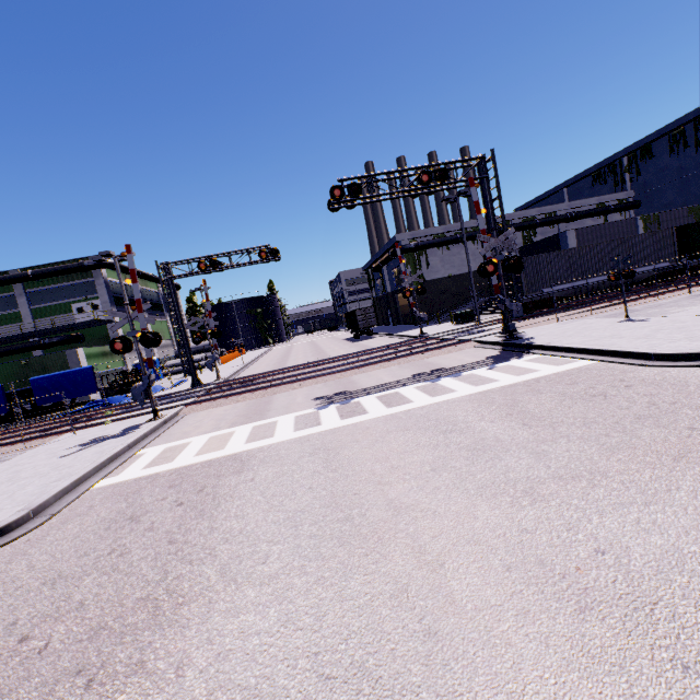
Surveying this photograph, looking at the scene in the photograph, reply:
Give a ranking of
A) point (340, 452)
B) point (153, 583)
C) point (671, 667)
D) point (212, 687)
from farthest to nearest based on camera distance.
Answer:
point (340, 452) > point (153, 583) > point (212, 687) > point (671, 667)

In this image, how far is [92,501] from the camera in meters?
7.95

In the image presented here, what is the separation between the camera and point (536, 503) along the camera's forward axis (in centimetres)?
456

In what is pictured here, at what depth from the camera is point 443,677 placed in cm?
271

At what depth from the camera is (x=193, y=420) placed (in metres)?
14.7

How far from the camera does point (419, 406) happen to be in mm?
9914

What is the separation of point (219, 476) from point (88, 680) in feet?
14.8

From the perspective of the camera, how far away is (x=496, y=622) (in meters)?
3.06

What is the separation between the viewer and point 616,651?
2.64 meters

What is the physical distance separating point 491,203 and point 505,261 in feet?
10.5

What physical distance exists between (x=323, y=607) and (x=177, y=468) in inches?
266

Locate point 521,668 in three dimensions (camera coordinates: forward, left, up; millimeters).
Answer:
(2658, -1300, -2421)

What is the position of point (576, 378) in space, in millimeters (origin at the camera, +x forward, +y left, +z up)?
(9367, -6074, -776)

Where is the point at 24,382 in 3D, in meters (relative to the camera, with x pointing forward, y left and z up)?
(31.14, 28.95, -2.87)

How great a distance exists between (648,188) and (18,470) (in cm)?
6013

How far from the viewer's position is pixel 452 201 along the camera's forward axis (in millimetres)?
27219

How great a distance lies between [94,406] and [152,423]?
1458 centimetres

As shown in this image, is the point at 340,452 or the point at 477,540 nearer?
the point at 477,540

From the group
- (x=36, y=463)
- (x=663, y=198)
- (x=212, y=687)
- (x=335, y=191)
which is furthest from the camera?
(x=663, y=198)

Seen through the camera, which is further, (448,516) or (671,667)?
(448,516)

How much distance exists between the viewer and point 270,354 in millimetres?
48938

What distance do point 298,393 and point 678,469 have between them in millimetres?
13051

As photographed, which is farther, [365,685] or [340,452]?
[340,452]
